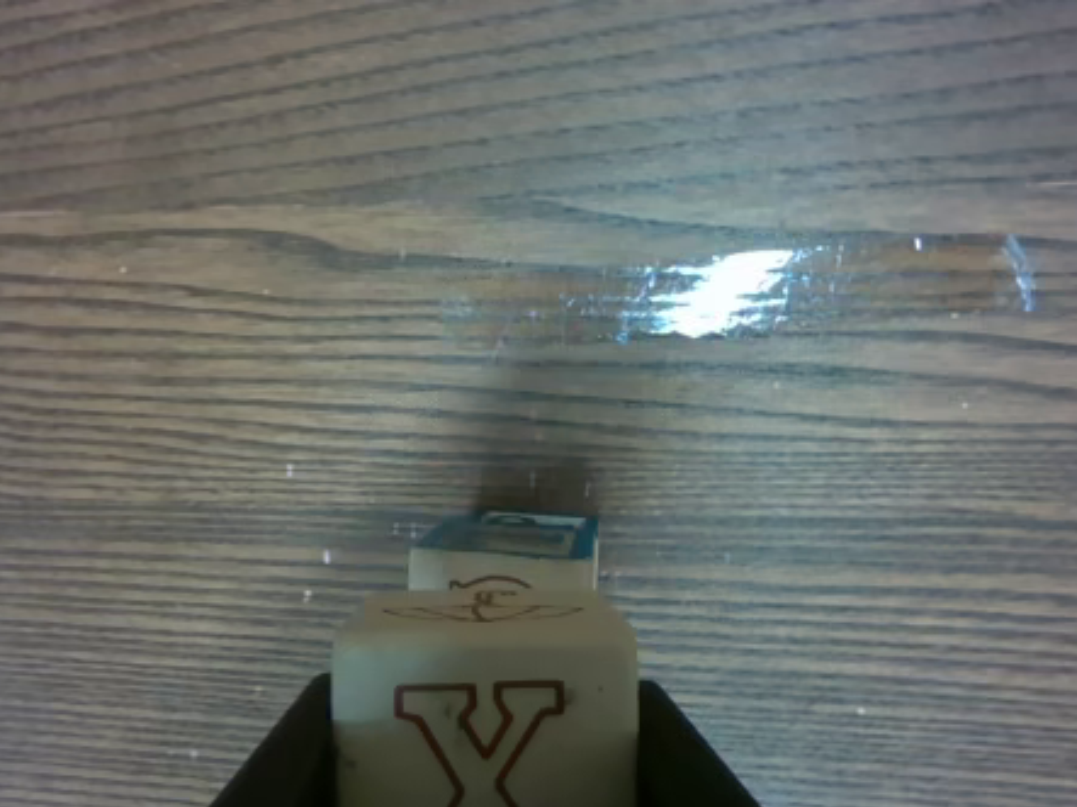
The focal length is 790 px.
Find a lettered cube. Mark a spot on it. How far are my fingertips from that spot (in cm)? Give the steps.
Where the fingertips would meet: pixel (511, 724), depth ~ 9.5 cm
Lettered cube: pixel (485, 679), depth ~ 8.2 cm
Forward = object depth - fingertip depth = 8.2 - 9.5 = -1.3 cm
Right of the fingertips ~ -0.3 cm
Down from the fingertips ~ -0.9 cm
Straight-line distance = sqrt(forward**2 + right**2 + down**2) = sqrt((-1.3)**2 + (-0.3)**2 + (-0.9)**2) = 1.6 cm
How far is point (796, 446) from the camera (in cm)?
17.9
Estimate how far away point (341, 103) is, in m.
0.187
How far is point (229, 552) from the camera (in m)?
0.195
